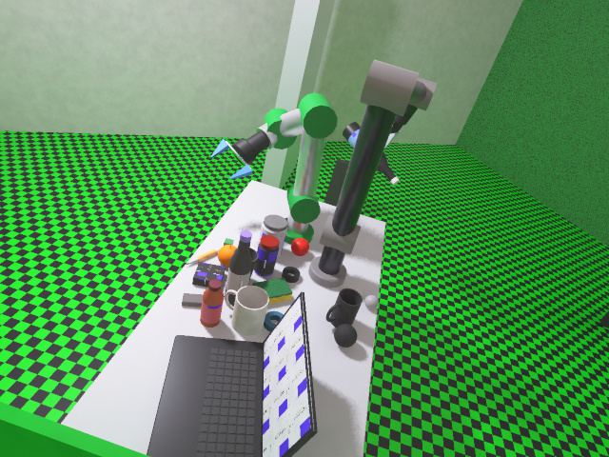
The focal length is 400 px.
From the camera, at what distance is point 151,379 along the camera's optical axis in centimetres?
89.6

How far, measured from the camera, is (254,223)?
147.3cm

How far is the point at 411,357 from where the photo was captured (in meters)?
1.97

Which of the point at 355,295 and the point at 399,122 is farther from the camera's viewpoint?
the point at 399,122

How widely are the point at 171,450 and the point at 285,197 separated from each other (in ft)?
3.52

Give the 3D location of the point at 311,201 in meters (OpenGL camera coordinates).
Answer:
(0.024, 0.090, -1.329)

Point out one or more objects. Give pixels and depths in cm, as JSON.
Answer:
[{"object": "ball", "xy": [345, 335], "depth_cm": 105.8}, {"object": "bottle", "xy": [211, 305], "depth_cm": 100.0}, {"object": "laptop", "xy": [238, 394], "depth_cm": 90.0}]

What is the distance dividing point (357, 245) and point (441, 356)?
35.84 inches

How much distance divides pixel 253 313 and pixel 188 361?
185mm

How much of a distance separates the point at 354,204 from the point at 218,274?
1.457ft

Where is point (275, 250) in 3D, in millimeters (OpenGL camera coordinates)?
(-87, -67, -1200)

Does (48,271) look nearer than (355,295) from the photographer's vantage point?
No

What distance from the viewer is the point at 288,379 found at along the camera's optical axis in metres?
0.82

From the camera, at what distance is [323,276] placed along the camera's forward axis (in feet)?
4.14

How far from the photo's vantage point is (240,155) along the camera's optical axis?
4.218 feet

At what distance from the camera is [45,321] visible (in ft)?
5.49

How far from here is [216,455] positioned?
785mm

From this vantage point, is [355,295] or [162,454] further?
[355,295]
